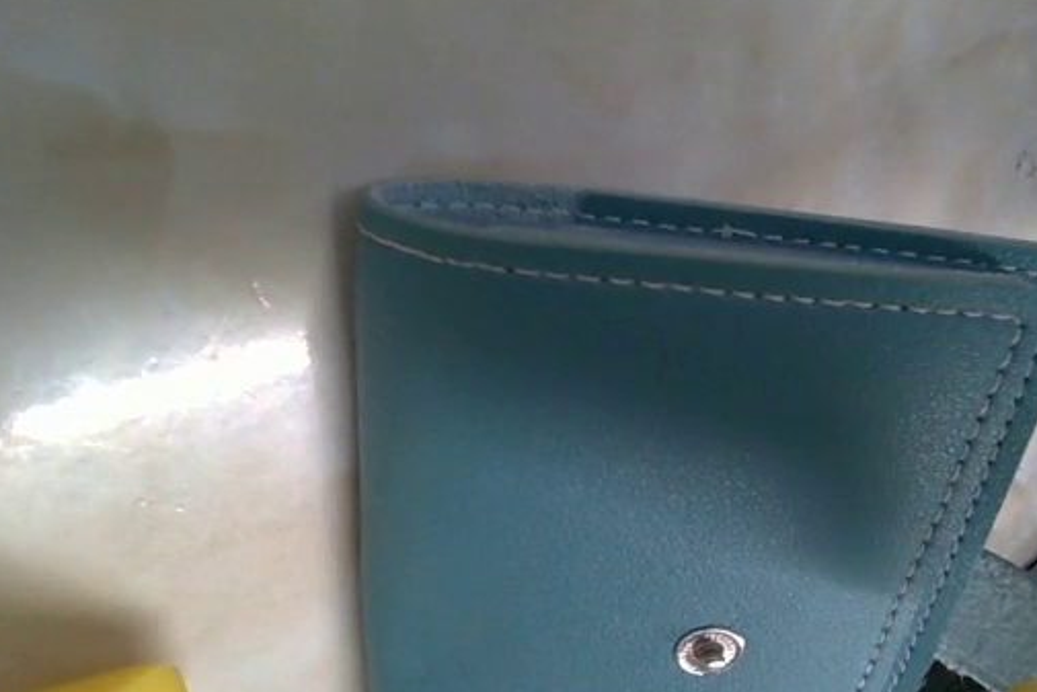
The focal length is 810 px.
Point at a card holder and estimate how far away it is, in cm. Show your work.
Pixel: (664, 536)
Edges: (358, 511), (979, 553)
Size in pixels = √((979 − 358)² + (553 − 511)²) = 622 px
Physical size ≈ 7.7 cm
Distance from the camera = focal length × physical size / size in pixels = 810 × 7.7 / 622 = 10.0 cm
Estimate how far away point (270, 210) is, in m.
0.080
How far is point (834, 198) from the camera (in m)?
0.144
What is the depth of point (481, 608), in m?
0.103
